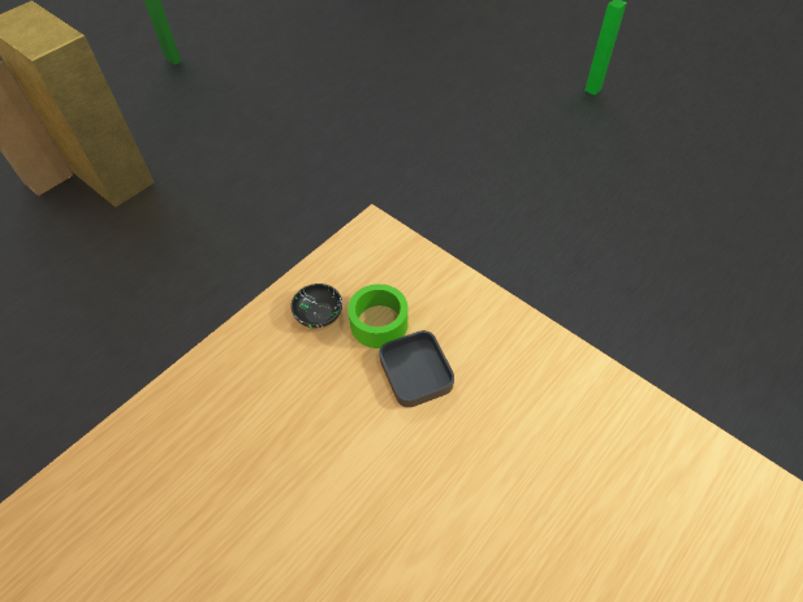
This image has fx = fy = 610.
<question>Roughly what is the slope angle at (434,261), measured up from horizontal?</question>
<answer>~0 deg.</answer>
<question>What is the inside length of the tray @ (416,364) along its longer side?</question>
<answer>~0.11m.</answer>
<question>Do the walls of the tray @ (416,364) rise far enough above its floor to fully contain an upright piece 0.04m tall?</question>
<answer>No.</answer>
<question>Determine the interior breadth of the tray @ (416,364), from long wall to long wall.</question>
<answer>~0.09m.</answer>
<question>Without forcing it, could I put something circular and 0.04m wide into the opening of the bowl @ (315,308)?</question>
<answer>Yes.</answer>
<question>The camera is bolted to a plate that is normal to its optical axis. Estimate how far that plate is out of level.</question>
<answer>~35 deg.</answer>
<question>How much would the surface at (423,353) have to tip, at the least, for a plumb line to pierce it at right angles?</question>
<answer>~0 deg.</answer>
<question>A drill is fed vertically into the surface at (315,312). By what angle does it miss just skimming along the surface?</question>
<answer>~90 deg.</answer>
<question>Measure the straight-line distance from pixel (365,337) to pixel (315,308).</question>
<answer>~0.12m.</answer>
